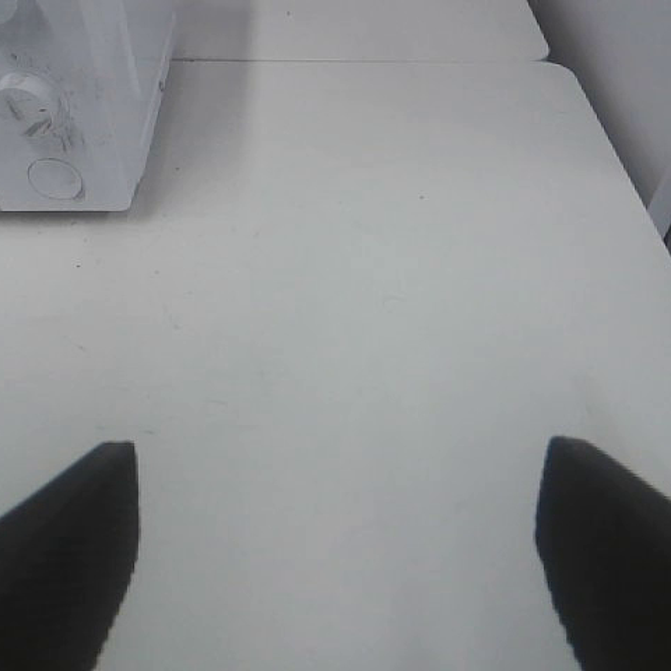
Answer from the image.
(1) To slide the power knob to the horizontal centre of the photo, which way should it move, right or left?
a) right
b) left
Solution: a
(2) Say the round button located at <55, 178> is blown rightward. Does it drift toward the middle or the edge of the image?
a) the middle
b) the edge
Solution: a
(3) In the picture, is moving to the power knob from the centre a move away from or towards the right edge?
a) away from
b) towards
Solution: a
